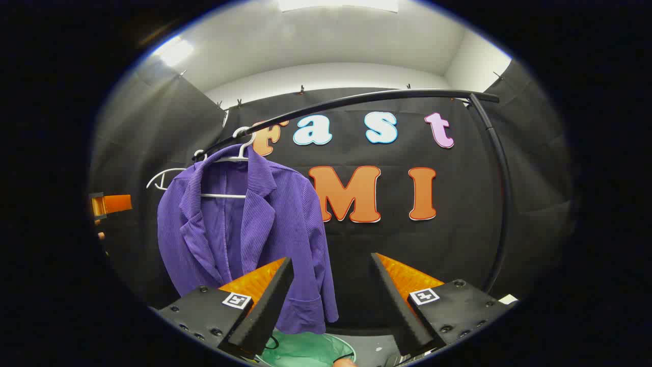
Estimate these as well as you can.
Let me know the depth of the spot at 338,306. Reply in plain English. -> The spot at 338,306 has a depth from the camera of 72.7 cm.
Who is nearer to the camera, the spot at 424,277 or the spot at 302,77? Reply in plain English. -> Comparing the spot at 424,277 and the spot at 302,77, the smaller distance from the camera belongs to the spot at 424,277.
Give the pixel coordinates of the jacket. -> 244,229
